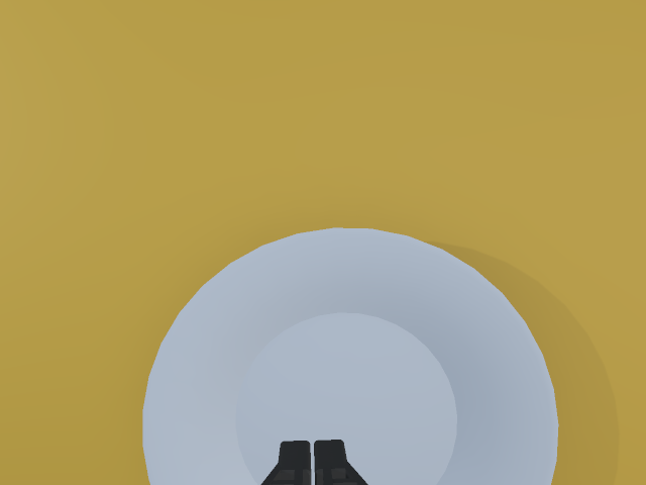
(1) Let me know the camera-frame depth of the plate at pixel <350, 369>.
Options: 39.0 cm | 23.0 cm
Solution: 23.0 cm
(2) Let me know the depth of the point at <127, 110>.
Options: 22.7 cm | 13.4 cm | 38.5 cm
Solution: 22.7 cm
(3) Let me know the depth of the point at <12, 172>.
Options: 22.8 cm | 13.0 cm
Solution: 22.8 cm
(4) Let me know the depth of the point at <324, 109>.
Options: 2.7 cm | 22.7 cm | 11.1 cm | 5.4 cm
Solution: 22.7 cm
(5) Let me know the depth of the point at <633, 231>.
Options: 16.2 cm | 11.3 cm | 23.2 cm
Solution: 23.2 cm
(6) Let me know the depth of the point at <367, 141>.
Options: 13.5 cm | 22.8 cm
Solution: 22.8 cm
